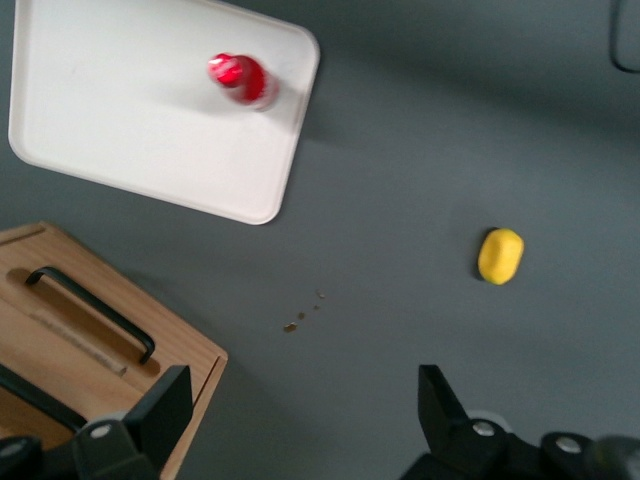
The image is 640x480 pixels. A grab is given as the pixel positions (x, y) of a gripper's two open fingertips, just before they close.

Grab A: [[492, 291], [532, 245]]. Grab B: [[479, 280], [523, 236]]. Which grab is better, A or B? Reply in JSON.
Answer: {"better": "B", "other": "slips"}

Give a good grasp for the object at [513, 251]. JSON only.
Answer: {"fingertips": [[471, 251], [522, 261]]}

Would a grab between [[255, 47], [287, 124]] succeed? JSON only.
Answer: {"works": false, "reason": "misses"}

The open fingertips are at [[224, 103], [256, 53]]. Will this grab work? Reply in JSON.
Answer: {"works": true}

